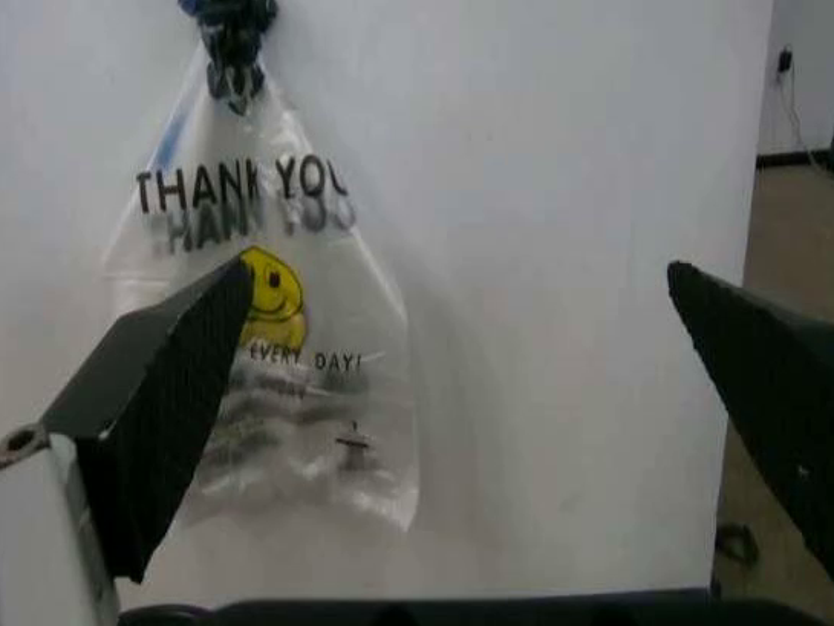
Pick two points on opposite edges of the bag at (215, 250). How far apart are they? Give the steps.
Physical size ~ 25.4 cm
Opposite edges: (112, 284), (355, 205)
Size in pixels = sqrt((355 - 112)**2 + (284 - 205)**2) = 256 px
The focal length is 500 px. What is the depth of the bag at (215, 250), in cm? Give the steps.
Depth = focal length * physical size / size in pixels = 500 * 25.4 / 256 = 49.6 cm
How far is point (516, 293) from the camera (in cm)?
52.6
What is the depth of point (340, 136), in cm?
49.2
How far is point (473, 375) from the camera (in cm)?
54.8
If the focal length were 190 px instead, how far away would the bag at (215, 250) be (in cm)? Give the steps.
Depth = focal length * physical size / size in pixels = 190 * 25.4 / 256 = 18.9 cm
